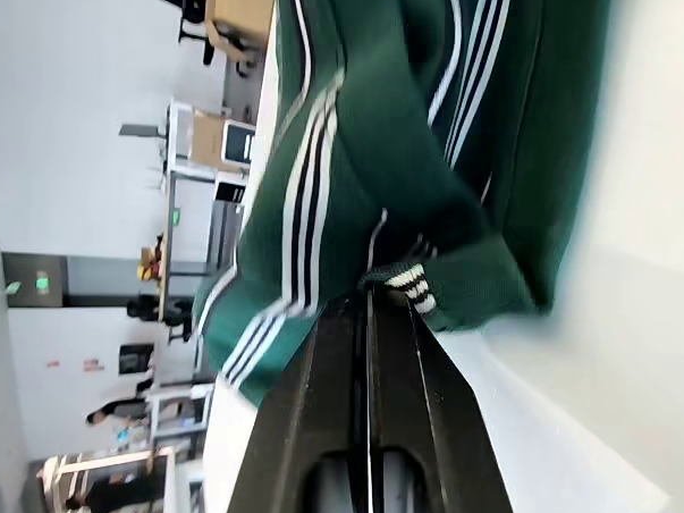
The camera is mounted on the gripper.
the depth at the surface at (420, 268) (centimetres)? It's roughly 9.3 cm from the lens.
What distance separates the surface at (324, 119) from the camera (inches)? Maybe 3.9 in.
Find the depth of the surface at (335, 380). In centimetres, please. Approximately 5.9 cm.
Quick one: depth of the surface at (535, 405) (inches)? Around 4.0 in.
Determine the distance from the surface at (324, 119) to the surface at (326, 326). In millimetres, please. It's about 60 mm.
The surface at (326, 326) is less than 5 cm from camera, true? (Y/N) N
